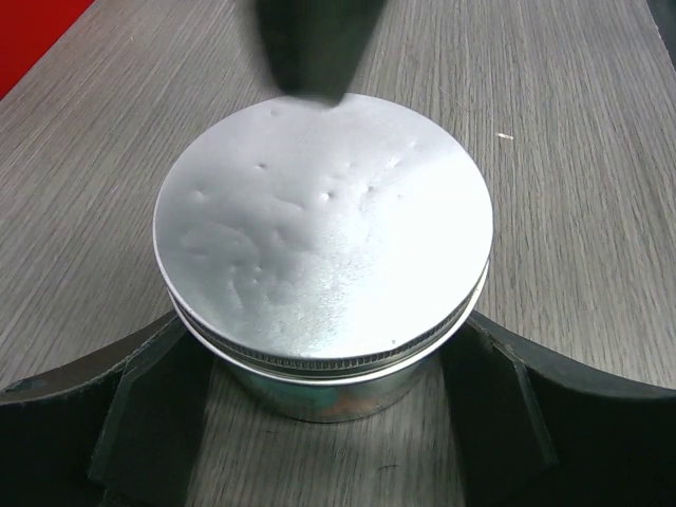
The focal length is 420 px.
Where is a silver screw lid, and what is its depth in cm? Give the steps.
Position in the image: (322, 222)
Edges: (155, 241), (491, 227)
Span in the image = √((491 − 155)² + (241 − 227)²) = 336 px
Physical span ≈ 7.6 cm
Depth = focal length × physical span / span in the image = 420 × 7.6 / 336 = 9.5 cm
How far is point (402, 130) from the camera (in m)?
0.108
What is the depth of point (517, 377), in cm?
8.7
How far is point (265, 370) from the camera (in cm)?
8.9
